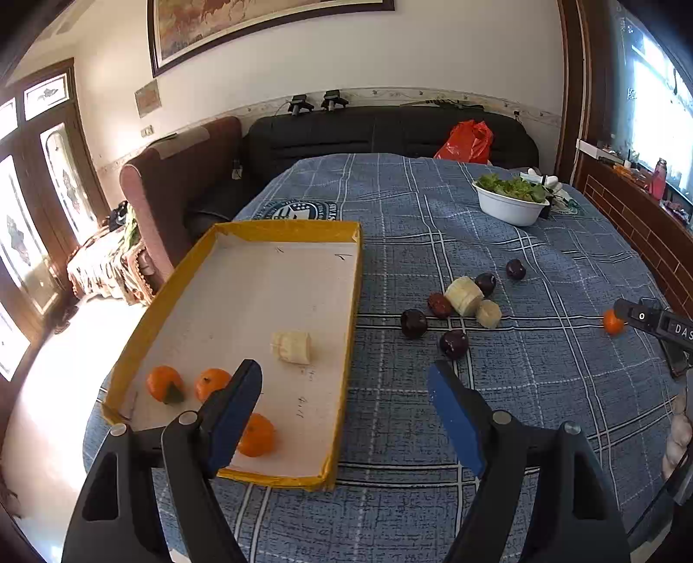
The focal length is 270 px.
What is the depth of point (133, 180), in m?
0.884
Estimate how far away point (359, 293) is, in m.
0.294
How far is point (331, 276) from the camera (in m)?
0.336
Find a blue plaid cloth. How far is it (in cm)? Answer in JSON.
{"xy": [433, 498], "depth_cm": 14.3}
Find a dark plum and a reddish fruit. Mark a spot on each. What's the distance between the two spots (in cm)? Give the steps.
Dark plum: at (454, 343), depth ≈ 23.0 cm
Reddish fruit: at (438, 304), depth ≈ 27.3 cm
Gap in the image plane ≈ 3.4 cm
Depth gap = 27.3 - 23.0 = 4.3 cm
Total distance = √(gap in the image plane² + depth gap²) = √(3.4² + 4.3²) = 5.5 cm
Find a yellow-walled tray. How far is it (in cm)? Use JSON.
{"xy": [353, 303], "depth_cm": 24.4}
